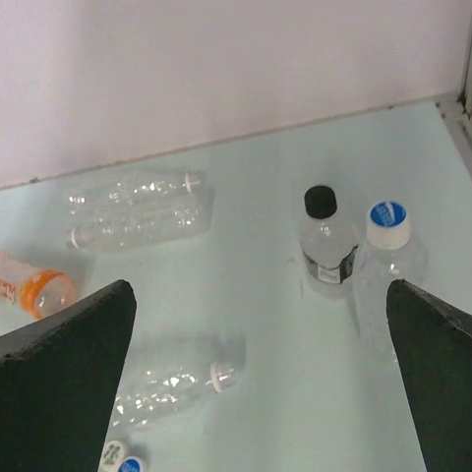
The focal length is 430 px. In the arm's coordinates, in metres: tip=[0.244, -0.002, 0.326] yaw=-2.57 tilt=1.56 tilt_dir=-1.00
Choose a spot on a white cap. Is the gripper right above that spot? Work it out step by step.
White cap: pixel (388, 226)
Spot straight below the gripper: (345, 463)
Offset right in the picture ≈ 0.062 m
Offset up in the picture ≈ 0.105 m
Picture right, in the arm's axes = (cos(yaw), sin(yaw)) = (cos(-2.57), sin(-2.57)) = (-0.841, -0.541)
Picture up, in the arm's axes = (-sin(yaw), cos(yaw)) = (0.541, -0.841)
Move = offset right × picture right + offset up × picture up = 0.062 × (-0.841, -0.541) + 0.105 × (0.541, -0.841) = (0.005, -0.122) m
New position = tip + move = (0.244, -0.002) + (0.005, -0.122) = (0.249, -0.124) m
Distance to move = √(0.005² + (-0.122)²) = 0.122 m
Lined up (within 0.02 m)? 0.122 ≥ 0.02, so no
